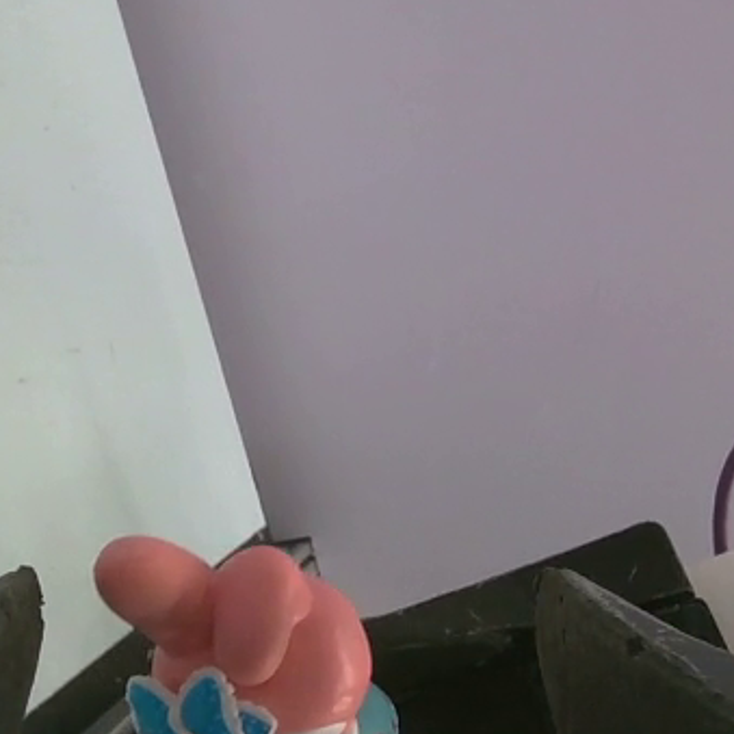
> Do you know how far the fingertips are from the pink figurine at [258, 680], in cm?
1.6
